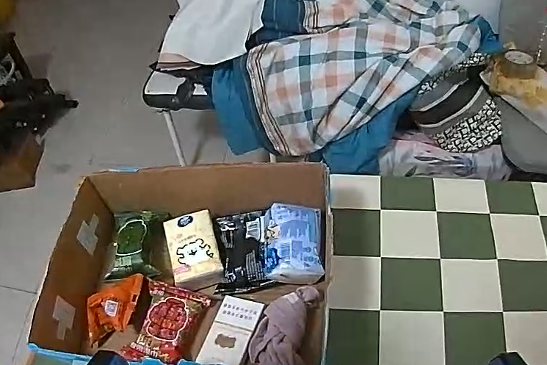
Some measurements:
> To wedge a folded napkin into the gap between the green packet near (135, 229) and the blue-white tissue pack, which side of the blue-white tissue pack should it go against, from the camera's view: left or right?
left
> Which vertical edge of the picture, right or left, is nearest to the green packet near (135, 229)?
left
> To keep a napkin apart from the cardboard box near (13, 172), which side of the photo, right or left, should it be placed on?
right
